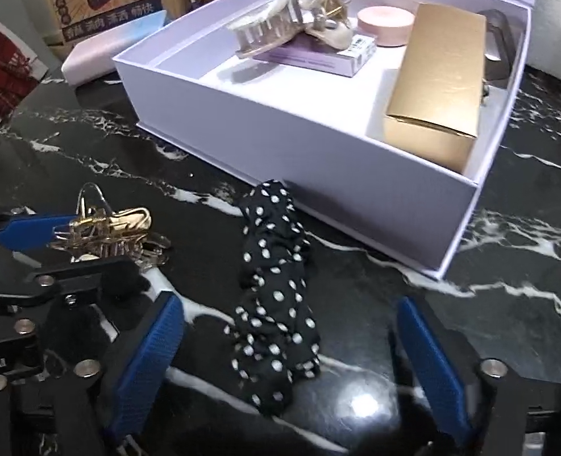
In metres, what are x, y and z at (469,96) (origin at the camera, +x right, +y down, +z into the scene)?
(0.090, -0.061, 0.141)

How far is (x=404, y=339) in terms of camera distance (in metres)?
0.110

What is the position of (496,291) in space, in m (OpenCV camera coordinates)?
(0.095, 0.030, 0.132)

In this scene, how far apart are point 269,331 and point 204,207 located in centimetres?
9.0

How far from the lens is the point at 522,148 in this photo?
6.92 inches

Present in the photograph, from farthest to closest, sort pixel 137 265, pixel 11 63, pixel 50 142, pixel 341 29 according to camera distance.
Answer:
1. pixel 11 63
2. pixel 50 142
3. pixel 341 29
4. pixel 137 265

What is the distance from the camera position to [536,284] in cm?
12.9

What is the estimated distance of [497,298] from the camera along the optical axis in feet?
0.428

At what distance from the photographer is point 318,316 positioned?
5.58 inches

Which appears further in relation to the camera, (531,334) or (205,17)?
(205,17)

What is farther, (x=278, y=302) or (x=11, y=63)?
(x=11, y=63)

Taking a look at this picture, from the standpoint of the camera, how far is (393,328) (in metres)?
0.133

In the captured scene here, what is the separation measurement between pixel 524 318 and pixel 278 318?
107 millimetres

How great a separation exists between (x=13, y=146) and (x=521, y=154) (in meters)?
0.425

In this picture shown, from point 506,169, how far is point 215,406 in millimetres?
192

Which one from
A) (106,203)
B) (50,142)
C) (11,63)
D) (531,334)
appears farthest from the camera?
(11,63)

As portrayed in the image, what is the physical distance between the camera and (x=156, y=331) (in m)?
0.094

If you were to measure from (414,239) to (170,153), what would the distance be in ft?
0.519

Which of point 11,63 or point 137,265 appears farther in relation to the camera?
point 11,63

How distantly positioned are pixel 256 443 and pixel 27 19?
3.725 feet

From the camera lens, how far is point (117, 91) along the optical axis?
282 mm

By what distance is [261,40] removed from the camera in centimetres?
22.3

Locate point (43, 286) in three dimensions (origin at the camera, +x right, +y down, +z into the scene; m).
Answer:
(-0.088, 0.023, 0.108)
